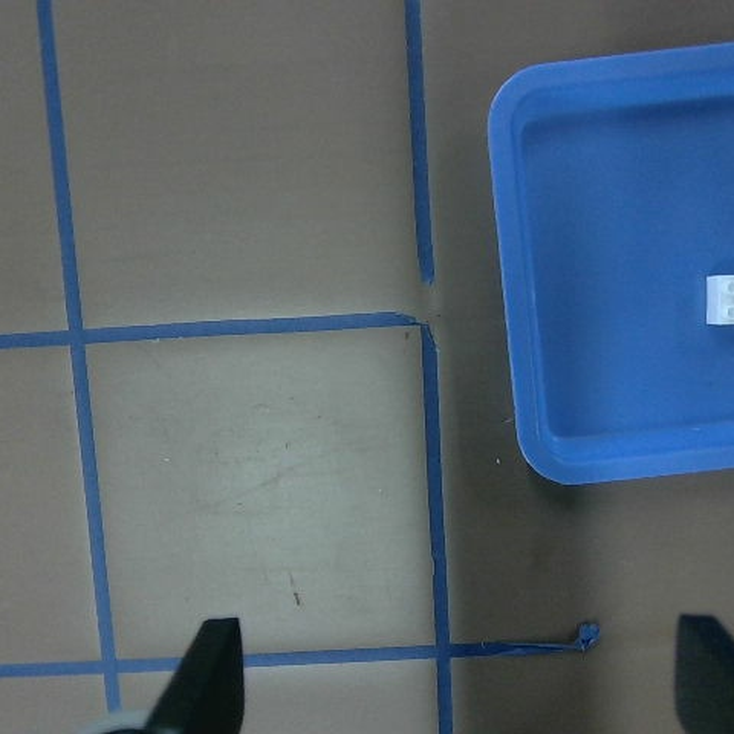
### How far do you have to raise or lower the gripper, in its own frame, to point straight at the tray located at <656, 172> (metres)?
It's 0.153 metres up in the gripper's frame.

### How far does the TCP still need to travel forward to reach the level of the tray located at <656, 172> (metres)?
0.331 metres forward.

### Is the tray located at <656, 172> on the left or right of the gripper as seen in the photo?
My answer: right.

